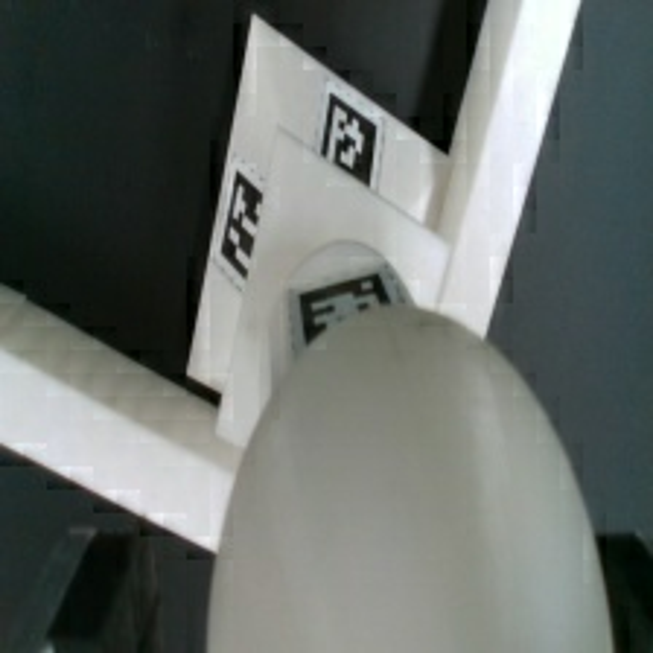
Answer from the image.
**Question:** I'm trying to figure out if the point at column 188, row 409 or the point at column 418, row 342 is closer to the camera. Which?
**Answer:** The point at column 418, row 342

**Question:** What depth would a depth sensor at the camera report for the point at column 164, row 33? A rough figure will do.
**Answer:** 18 cm

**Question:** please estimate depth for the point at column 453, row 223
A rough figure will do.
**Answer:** 18 cm

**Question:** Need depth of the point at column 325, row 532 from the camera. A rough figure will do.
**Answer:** 6 cm

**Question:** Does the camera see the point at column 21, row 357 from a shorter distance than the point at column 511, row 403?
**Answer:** No

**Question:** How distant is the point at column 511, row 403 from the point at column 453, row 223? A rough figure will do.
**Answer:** 11 cm

